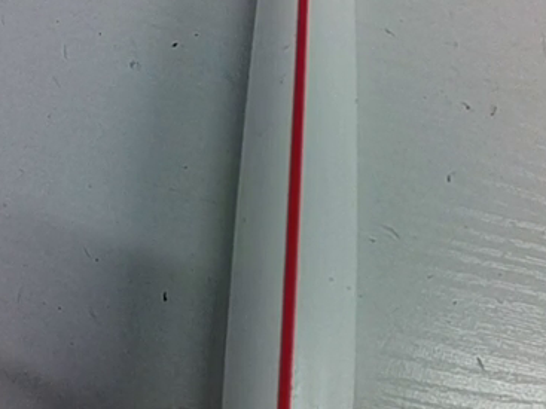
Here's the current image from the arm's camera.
**Depth of pixel (182, 49) from the viewer? (Unit: cm) Format: JSON**
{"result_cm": 13.7}

**Distance from camera to pixel (277, 145): does it exceed 20 cm? Format: JSON**
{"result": false}

**How far from the camera would you say pixel (354, 165) is? (Unit: cm) Format: JSON**
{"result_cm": 12.0}

**If you measured from the camera, how much farther would pixel (200, 55) be than pixel (57, 400)? (Unit: cm) Format: JSON**
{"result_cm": 2.8}

**Distance of pixel (359, 173) from the lens? (Unit: cm) Format: JSON**
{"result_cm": 12.0}

**Is the gap between the camera and pixel (261, 250) smaller than 7 cm? Format: JSON**
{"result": false}

